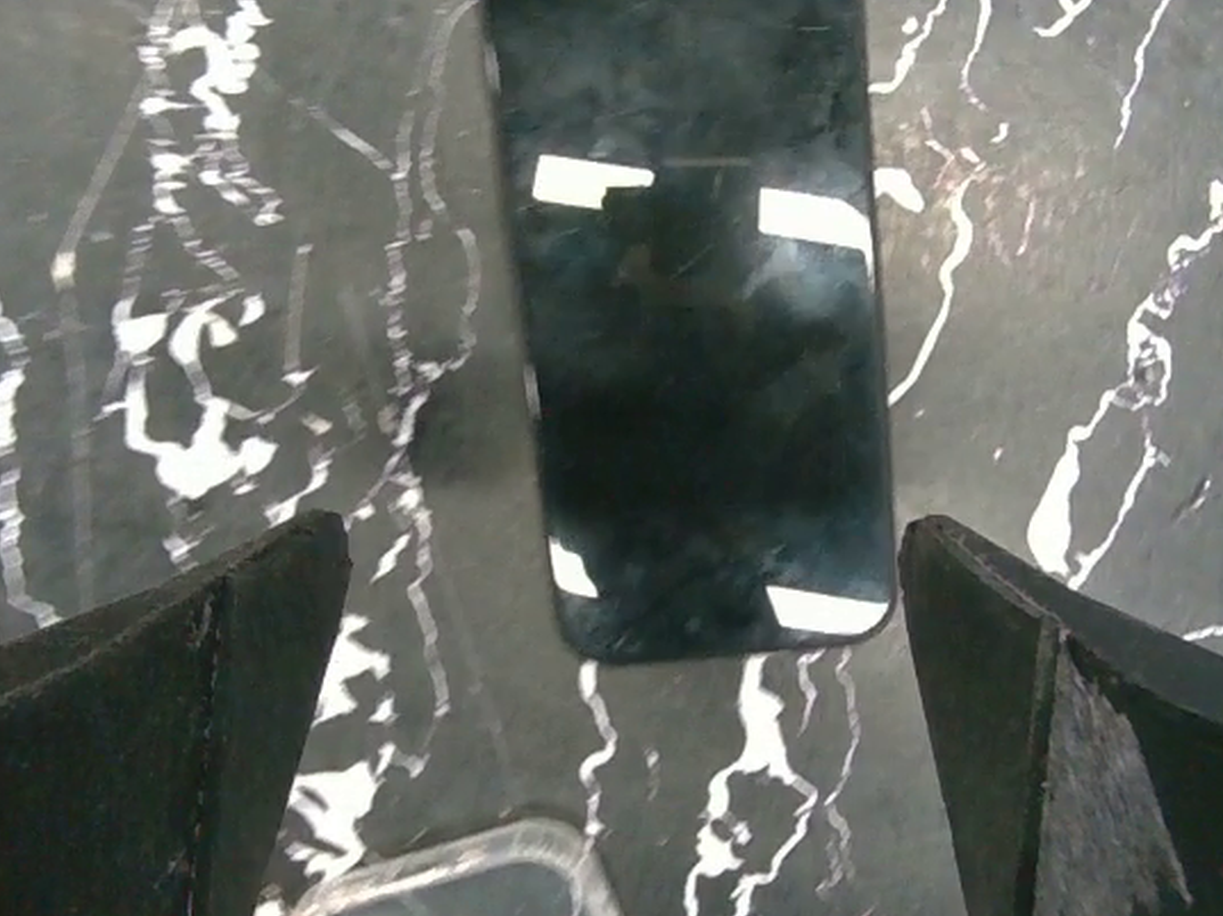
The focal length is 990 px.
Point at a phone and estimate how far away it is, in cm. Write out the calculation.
Position in the image: (672, 10)
Edge pixels: (516, 292), (873, 262)
Size in the image = sqrt((873 - 516)^2 + (292 - 262)^2) = 358 px
Physical size ≈ 7.1 cm
Depth = focal length * physical size / size in the image = 990 * 7.1 / 358 = 19.6 cm
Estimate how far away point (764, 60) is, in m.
0.187
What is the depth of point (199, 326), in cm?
20.3
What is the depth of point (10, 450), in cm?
20.9
